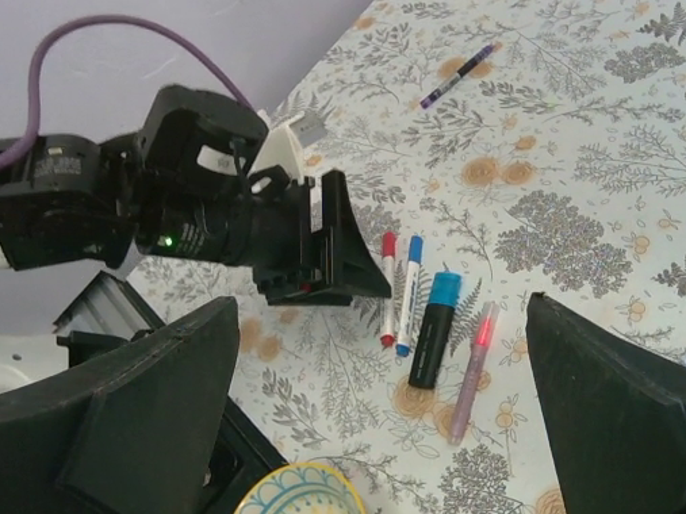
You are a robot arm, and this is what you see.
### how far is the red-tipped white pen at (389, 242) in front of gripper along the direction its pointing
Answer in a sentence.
In the pointing direction, the distance still to close between the jaws and the red-tipped white pen at (389, 242) is 27.1 centimeters.

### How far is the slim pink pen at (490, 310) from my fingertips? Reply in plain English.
Straight-line range from the fingertips to the slim pink pen at (490, 310): 31.5 centimeters.

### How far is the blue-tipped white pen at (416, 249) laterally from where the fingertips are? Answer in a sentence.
The side offset from the fingertips to the blue-tipped white pen at (416, 249) works out to 2.8 centimeters right.

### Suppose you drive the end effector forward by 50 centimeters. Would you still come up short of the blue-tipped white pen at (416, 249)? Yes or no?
No

